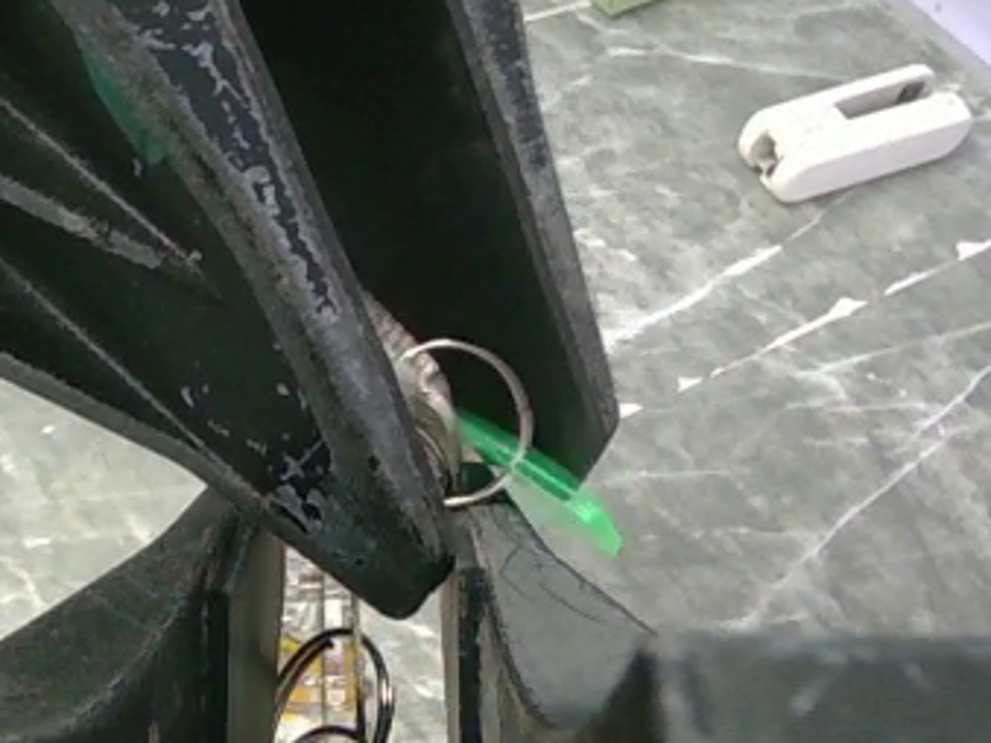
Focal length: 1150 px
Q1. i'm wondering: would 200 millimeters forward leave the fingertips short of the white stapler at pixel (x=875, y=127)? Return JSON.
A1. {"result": true}

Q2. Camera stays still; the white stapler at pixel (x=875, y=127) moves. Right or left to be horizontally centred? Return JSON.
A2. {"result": "left"}

